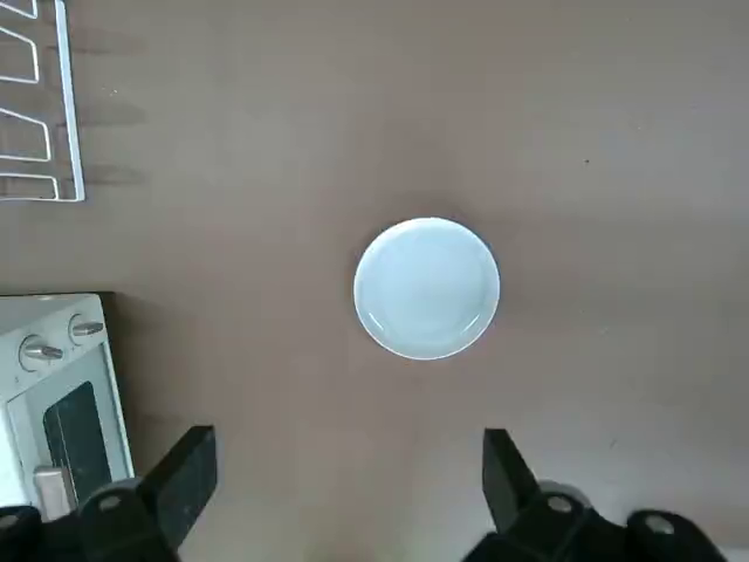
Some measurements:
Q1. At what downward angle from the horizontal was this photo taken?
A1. 77°

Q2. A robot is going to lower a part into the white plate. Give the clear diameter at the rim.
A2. 172 mm

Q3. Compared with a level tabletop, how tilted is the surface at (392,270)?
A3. 5°

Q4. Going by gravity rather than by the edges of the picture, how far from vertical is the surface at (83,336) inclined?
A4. 2°

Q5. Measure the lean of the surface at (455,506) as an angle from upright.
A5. 90°

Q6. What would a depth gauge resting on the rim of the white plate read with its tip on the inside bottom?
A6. 11 mm

